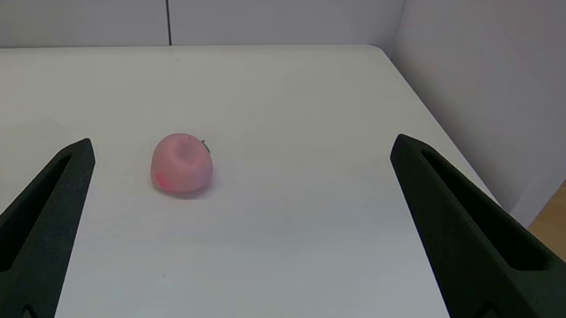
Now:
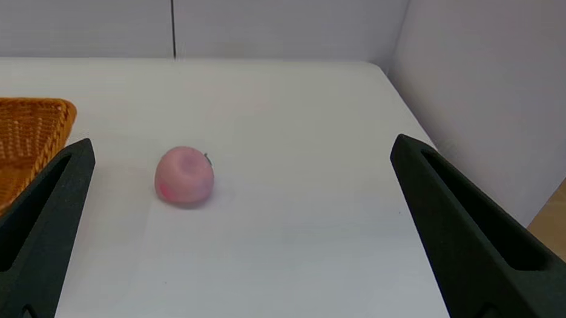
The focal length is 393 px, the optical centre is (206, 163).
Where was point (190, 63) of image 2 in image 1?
[186, 50]
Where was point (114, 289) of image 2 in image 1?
[110, 283]
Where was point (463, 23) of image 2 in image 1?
[469, 0]
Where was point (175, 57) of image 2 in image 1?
[170, 44]
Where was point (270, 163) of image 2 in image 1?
[270, 150]
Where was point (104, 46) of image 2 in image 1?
[97, 36]
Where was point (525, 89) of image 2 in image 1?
[537, 65]
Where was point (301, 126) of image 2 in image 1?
[302, 112]
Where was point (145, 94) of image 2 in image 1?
[140, 83]
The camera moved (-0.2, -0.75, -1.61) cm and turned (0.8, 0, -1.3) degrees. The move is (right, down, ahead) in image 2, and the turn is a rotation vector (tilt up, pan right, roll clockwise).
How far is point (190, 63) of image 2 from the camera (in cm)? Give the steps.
Same point in image 1: (186, 50)
Lens distortion: small
Without the rotation = (186, 50) rotated by (-0.8, 0, 1.3) degrees = (189, 55)
Disparity in y = 55 - 63 = -8 px, too small to triangulate
Depth ≈ 67.0 cm
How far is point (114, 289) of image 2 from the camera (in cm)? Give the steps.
Same point in image 1: (110, 283)
Lens distortion: small
Without the rotation = (110, 283) rotated by (-0.8, 0, 1.3) degrees = (107, 287)
Disparity in x = 107 - 114 = -7 px, too small to triangulate
Depth ≈ 33.2 cm
